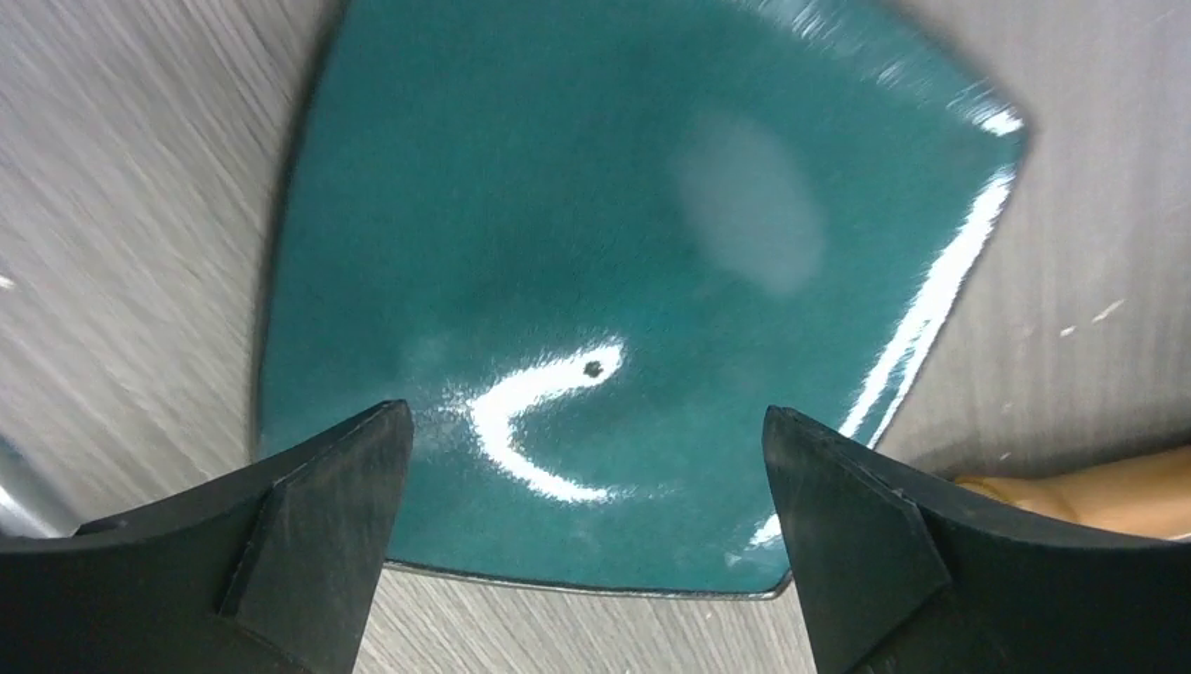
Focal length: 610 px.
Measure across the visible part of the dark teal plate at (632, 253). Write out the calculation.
True span: about 20.6 cm
Edge pixels: (273, 272), (951, 306)
Apparent span = sqrt((951 - 273)^2 + (306 - 272)^2) = 679 px
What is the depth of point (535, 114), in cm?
14.7
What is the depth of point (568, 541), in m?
0.206
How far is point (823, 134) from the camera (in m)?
0.166
